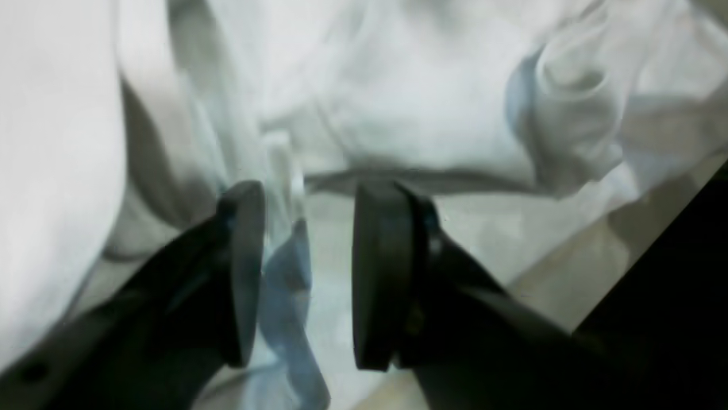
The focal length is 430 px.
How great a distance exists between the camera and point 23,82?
111mm

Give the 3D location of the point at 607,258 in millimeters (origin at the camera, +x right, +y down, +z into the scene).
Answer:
(143, 32, 266)

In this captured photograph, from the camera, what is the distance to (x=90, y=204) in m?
0.11

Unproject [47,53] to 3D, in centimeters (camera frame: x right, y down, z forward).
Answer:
(-8.7, -4.2, 11.3)

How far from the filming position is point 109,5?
120 millimetres

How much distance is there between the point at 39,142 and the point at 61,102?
0.01m

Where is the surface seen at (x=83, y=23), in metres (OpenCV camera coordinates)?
(-0.079, -0.051, 0.117)

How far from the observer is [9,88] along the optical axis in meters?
0.11

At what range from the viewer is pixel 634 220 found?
282mm

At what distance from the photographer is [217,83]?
0.13 m

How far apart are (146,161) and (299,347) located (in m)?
0.08

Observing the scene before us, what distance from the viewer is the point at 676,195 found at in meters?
0.31

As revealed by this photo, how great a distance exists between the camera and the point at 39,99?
112 mm

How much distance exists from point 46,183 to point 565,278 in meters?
0.24

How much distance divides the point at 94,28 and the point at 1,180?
0.161ft

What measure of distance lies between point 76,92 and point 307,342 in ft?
0.35

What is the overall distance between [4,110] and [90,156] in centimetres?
2.4

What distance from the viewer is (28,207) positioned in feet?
0.36
